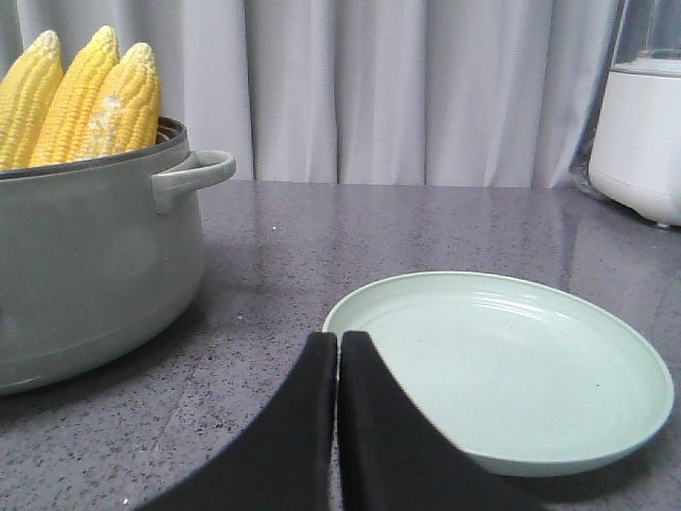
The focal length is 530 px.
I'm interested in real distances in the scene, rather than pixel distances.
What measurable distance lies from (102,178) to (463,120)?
0.579m

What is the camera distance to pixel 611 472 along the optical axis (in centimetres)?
26.4

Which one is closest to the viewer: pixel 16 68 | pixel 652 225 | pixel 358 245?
pixel 16 68

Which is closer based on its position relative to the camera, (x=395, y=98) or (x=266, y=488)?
(x=266, y=488)

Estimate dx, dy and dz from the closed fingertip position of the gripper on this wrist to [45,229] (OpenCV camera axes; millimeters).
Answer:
(-148, -35, 149)

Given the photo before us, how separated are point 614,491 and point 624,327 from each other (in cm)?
11.7

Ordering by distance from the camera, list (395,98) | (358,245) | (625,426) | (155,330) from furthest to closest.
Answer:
(395,98)
(358,245)
(155,330)
(625,426)

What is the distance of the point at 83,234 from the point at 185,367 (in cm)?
11.1

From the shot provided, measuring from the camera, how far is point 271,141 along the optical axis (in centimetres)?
78.2

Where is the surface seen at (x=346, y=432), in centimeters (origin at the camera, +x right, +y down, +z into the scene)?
(0.1, 3.5, 9.6)

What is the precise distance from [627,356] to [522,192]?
18.14 inches

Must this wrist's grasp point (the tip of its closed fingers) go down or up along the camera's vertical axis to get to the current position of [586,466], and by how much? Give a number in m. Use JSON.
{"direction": "down", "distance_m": 0.071}

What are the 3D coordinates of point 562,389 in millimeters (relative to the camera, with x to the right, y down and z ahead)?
(132, 88, 316)

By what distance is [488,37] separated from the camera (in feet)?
2.350

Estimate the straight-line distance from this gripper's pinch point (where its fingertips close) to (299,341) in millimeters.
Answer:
259

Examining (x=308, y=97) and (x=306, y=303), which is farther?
(x=308, y=97)

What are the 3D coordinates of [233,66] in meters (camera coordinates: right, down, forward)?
(-0.144, -0.237, 0.725)

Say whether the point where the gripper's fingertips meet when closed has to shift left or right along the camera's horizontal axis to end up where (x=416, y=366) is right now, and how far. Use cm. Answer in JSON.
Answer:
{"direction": "right", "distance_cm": 4.9}

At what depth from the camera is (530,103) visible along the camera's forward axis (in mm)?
732

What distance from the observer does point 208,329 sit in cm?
38.8

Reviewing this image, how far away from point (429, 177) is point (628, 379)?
509 millimetres

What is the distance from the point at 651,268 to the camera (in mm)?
505

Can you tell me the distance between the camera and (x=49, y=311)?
27.9 cm

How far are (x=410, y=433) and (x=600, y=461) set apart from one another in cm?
20.5

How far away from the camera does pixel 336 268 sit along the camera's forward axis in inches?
19.47

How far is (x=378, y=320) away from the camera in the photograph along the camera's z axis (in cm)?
37.8

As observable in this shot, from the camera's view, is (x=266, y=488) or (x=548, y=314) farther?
(x=548, y=314)
